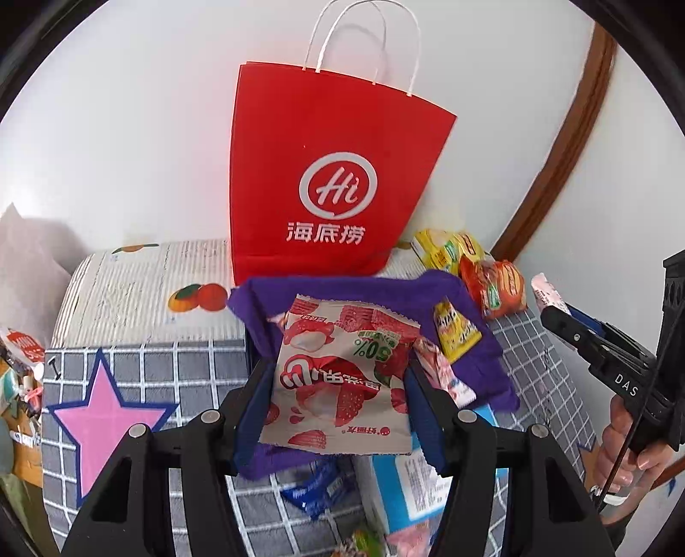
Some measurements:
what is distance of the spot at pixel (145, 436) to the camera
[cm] 5.6 centimetres
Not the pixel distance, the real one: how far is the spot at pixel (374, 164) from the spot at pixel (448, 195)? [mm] 300 millimetres
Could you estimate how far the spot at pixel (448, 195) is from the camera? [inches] 18.6 inches
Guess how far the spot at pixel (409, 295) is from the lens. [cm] 38.0 centimetres
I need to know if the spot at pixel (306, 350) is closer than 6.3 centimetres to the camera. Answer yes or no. no
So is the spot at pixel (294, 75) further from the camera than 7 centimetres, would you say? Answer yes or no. yes
